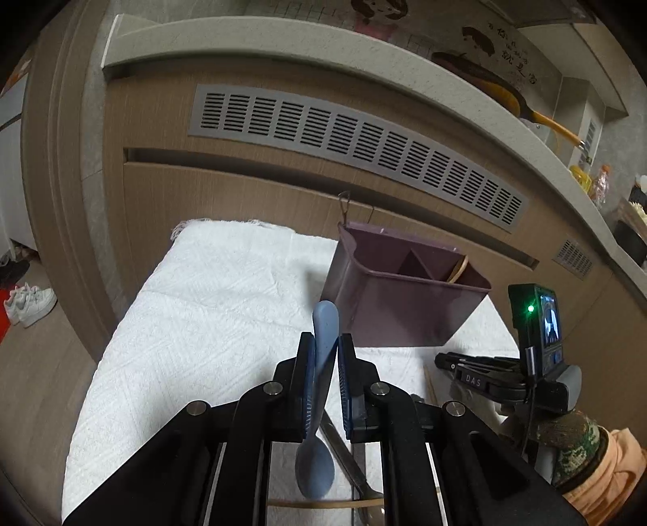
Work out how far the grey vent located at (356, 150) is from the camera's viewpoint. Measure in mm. 315 millimetres
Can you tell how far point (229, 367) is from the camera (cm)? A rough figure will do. 21 centimetres
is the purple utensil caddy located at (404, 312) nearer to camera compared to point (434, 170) yes
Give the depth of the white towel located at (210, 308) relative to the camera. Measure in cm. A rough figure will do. 25 centimetres
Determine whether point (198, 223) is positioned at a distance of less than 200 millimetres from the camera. no
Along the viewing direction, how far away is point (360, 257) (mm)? 282 millimetres
